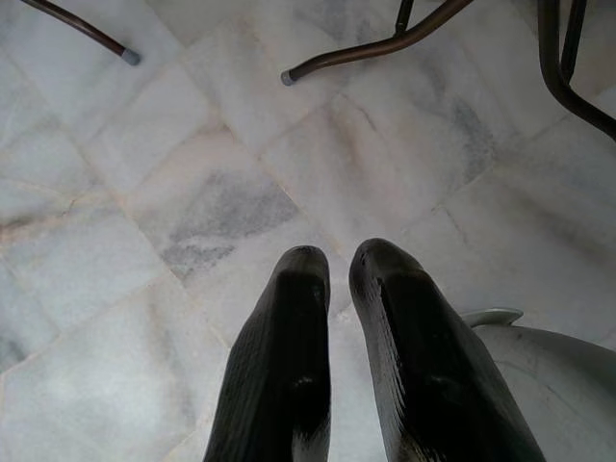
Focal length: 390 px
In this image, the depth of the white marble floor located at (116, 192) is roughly seventy-four centimetres.
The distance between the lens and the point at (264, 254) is sixty-nine centimetres.
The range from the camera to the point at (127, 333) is sixty-nine centimetres.
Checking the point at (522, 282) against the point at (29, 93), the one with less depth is the point at (522, 282).
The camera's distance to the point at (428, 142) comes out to seventy-one centimetres.
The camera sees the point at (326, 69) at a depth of seventy-five centimetres.
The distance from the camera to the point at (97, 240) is seventy-three centimetres.
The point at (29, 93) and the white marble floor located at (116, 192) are thirty-two centimetres apart.
